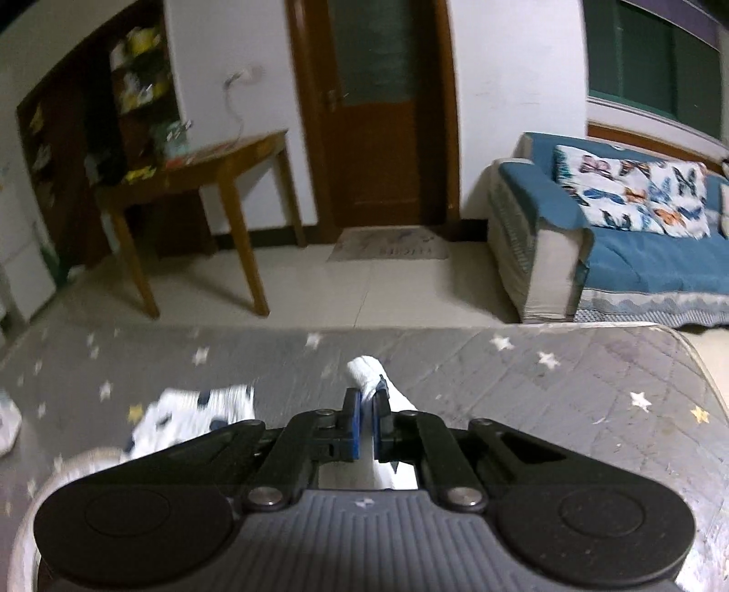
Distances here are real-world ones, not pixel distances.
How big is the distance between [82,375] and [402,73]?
80.02 inches

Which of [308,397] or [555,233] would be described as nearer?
[308,397]

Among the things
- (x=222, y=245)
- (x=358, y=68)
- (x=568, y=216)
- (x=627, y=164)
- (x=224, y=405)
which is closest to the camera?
(x=224, y=405)

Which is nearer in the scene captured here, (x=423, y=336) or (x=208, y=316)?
(x=423, y=336)

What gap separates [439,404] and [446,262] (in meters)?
1.551

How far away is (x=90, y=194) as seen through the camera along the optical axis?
2.344m

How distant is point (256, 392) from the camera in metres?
0.310

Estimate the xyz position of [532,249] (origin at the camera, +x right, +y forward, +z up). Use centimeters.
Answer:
(58.6, 104.8, 22.7)

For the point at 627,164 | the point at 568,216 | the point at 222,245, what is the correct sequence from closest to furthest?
the point at 568,216 → the point at 627,164 → the point at 222,245

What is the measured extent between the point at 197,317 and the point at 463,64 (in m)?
1.913

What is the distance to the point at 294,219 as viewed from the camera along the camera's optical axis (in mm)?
1975

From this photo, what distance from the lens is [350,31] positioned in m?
1.459

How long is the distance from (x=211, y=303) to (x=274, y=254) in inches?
21.23

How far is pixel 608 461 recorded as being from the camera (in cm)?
20.1

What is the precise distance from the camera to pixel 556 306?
1.162m

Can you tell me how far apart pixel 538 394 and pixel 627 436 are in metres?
0.098

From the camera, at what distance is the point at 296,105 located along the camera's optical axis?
159.1cm

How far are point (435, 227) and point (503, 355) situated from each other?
1878 millimetres

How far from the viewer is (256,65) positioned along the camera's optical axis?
1.448 m

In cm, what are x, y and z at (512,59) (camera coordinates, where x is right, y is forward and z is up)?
(77.5, 125.3, 132.5)

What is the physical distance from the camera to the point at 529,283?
1125 mm

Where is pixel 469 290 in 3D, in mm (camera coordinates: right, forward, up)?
(499, 1522, 116)

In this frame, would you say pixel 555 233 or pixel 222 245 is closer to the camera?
pixel 555 233
